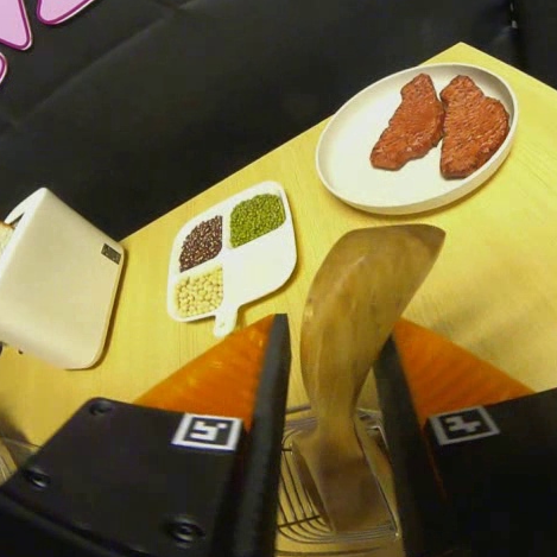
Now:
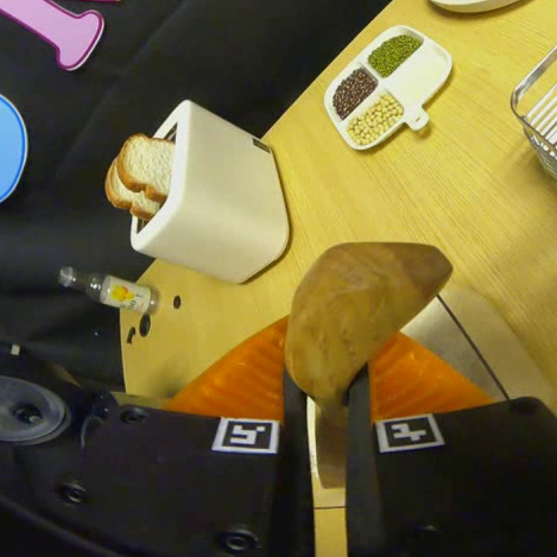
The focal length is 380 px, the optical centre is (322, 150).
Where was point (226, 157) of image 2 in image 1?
[60, 263]
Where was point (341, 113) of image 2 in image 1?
[182, 262]
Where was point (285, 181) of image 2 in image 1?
[120, 298]
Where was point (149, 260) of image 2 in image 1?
hidden
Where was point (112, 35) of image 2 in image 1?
[13, 82]
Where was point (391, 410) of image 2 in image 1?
on the gripper
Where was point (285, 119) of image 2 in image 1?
[146, 232]
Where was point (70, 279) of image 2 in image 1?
out of view
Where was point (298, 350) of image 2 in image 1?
on the gripper
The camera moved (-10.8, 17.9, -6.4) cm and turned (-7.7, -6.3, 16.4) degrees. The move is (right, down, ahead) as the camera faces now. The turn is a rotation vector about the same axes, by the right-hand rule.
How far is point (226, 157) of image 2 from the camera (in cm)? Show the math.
Same point in image 1: (60, 263)
Lens distortion: too large to triangulate
Depth by eye ~ 46.9 cm
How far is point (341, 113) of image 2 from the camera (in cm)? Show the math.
Same point in image 1: (182, 262)
Lens distortion: too large to triangulate
Depth by eye ~ 50.0 cm
